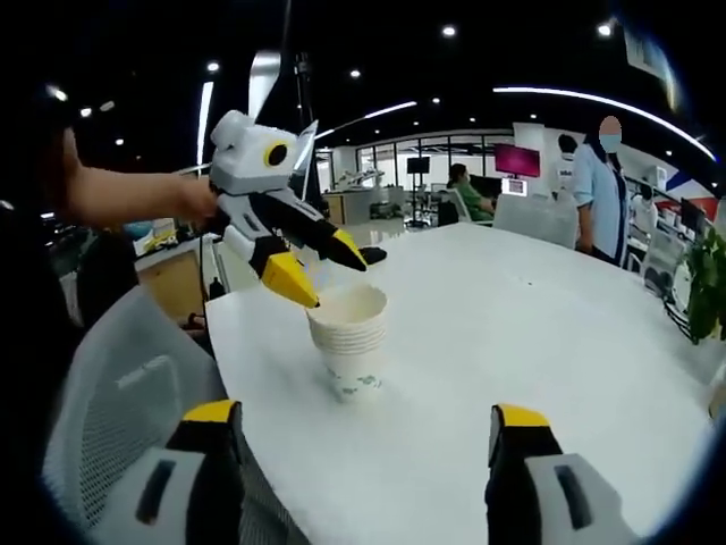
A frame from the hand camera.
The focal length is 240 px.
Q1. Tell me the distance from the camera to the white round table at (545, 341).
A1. ~1.0 feet

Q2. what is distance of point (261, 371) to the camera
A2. ~0.9 feet

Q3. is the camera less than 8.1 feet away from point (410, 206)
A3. No

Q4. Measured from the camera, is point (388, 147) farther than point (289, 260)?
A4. Yes

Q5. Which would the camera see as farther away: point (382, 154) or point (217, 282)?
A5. Point (382, 154)

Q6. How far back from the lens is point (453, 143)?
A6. ~14.2 feet

